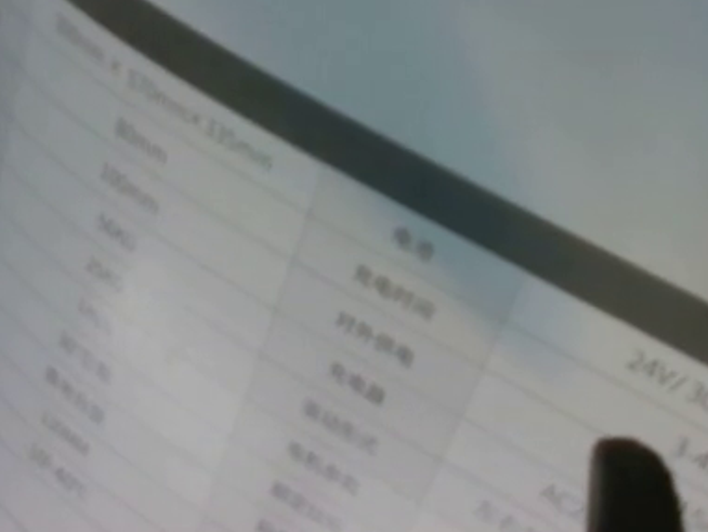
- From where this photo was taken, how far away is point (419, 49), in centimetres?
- About 15.5 centimetres.
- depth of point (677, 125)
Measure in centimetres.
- About 14.2 centimetres.
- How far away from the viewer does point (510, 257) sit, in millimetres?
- About 158 millimetres.
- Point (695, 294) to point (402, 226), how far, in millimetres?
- About 43 millimetres.
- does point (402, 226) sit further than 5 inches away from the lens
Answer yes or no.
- Yes.
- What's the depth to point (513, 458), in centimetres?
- About 16.7 centimetres.
